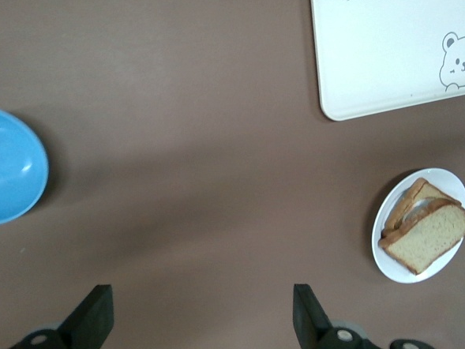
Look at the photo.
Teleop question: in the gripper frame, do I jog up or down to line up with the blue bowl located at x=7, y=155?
up
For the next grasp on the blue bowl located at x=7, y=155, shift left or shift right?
left
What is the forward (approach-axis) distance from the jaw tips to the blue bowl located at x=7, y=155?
21.3 centimeters
